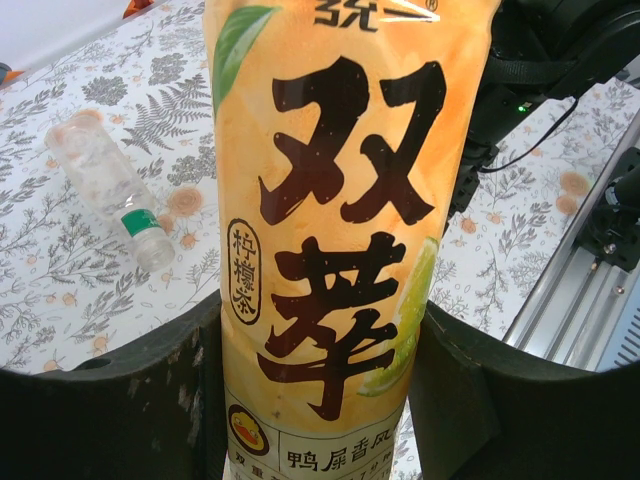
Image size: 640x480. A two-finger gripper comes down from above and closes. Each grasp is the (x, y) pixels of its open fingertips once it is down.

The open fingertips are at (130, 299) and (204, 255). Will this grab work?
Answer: No

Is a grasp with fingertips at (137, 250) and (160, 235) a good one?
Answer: No

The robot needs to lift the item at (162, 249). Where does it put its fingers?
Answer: [[119, 251], [172, 225]]

